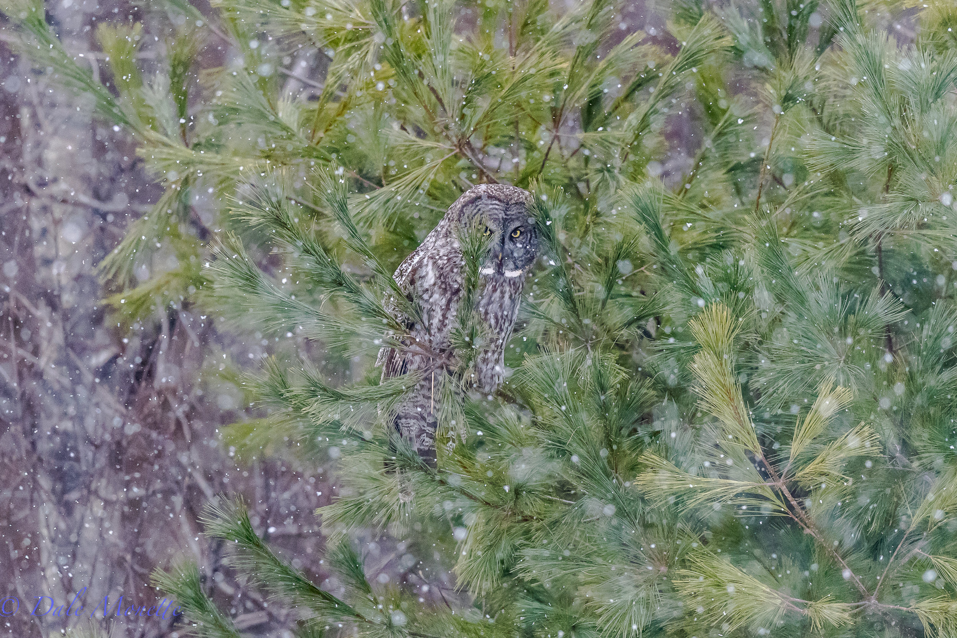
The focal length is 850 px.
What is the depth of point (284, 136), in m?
1.752
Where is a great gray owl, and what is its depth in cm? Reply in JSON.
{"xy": [447, 293], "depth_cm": 167.1}
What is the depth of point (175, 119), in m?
1.859
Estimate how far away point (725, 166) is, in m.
1.769
